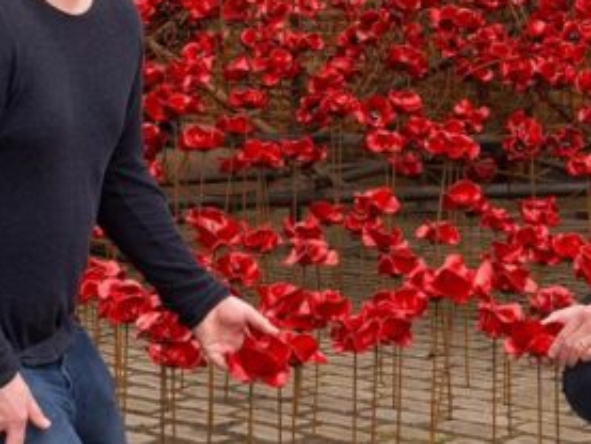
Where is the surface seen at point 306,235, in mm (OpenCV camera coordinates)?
(28, 36, 5298)

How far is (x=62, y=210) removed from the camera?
13.5 ft

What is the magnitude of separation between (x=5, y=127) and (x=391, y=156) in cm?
319

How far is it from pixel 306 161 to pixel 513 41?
124cm

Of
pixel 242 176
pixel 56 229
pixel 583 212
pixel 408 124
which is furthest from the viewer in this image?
pixel 583 212

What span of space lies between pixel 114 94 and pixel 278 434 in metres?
1.83

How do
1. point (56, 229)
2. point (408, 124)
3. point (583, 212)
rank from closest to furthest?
point (56, 229), point (408, 124), point (583, 212)

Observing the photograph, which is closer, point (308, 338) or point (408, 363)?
point (308, 338)

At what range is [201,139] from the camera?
654 centimetres

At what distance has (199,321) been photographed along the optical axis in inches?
175

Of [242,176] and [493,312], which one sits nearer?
[493,312]

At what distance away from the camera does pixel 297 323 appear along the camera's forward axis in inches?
178

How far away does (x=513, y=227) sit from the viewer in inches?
213

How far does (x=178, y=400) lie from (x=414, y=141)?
1.33 metres

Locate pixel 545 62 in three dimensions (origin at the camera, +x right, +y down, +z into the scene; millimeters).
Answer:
(886, -564, 7208)

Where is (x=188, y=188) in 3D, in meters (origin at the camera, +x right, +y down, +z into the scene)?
(-0.52, -0.16, 9.89)

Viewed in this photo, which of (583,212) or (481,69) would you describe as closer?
(481,69)

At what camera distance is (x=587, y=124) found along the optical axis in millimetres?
7789

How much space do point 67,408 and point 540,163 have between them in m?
5.67

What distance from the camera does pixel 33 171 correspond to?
405cm

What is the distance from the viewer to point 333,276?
877cm

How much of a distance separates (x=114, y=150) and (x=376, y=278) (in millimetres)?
4633

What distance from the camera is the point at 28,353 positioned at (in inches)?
165
